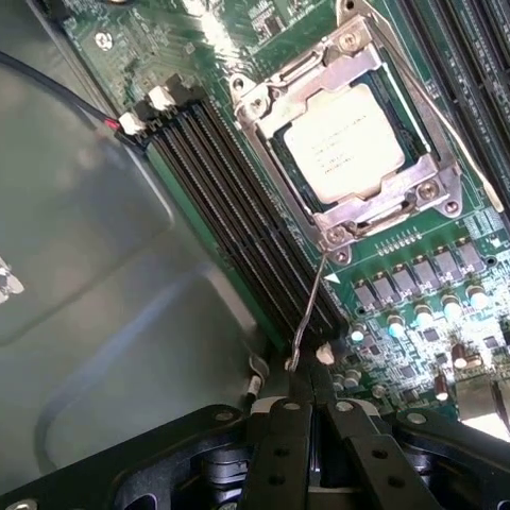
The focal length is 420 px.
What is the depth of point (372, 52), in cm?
16.5
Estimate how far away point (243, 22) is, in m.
0.180
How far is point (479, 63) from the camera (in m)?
0.160
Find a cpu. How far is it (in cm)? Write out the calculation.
Pixel: (344, 143)
Edges: (318, 100), (371, 193)
Span in pixels = √((371 − 318)² + (193 − 100)²) = 107 px
Actual span ≈ 4.7 cm
Distance = focal length × actual span / span in pixels = 420 × 4.7 / 107 = 18.4 cm
